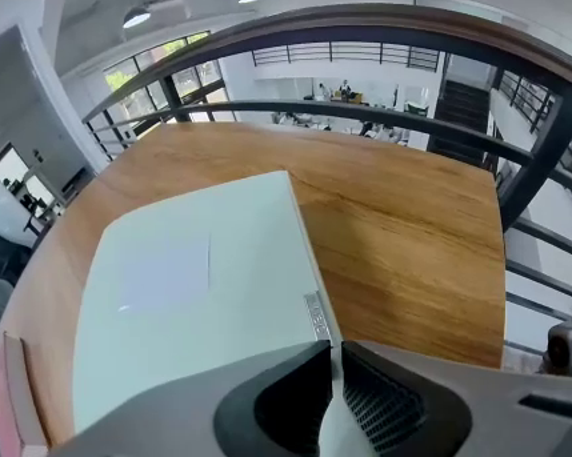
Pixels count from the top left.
1. How far away does point x=456, y=129 sit from the point where this was shot? A rough figure will do.
30 cm
2. I'd like the distance from the camera to point x=494, y=85. A rough figure will do.
236 cm
3. Quick sanity check: point x=343, y=127 more than 500 cm out from the camera? (yes/no)
yes
4. Quick sanity check: point x=292, y=75 more than 840 cm out from the camera? (yes/no)
no
5. how far away is point x=492, y=85 from point x=292, y=75
A rough figure will do.
551 cm
6. Say which is nearer to the lens: point x=492, y=85 or point x=480, y=336.
point x=480, y=336
